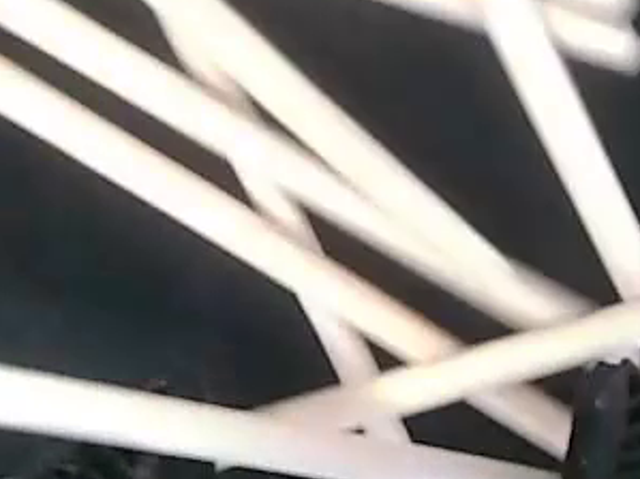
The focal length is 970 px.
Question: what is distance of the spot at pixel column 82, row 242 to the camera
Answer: roughly 0.125 meters

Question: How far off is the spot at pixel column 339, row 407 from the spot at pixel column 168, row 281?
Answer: roughly 0.030 meters

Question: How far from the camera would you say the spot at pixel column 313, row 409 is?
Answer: roughly 0.135 meters

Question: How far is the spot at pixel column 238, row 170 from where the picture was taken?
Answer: roughly 0.124 meters

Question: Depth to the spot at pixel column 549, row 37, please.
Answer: roughly 0.121 meters

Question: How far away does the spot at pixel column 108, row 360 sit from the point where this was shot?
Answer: roughly 0.131 meters

